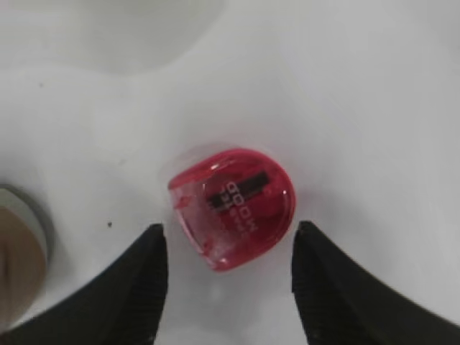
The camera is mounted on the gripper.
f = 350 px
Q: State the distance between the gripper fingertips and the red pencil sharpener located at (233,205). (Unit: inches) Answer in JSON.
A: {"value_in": 0.4}
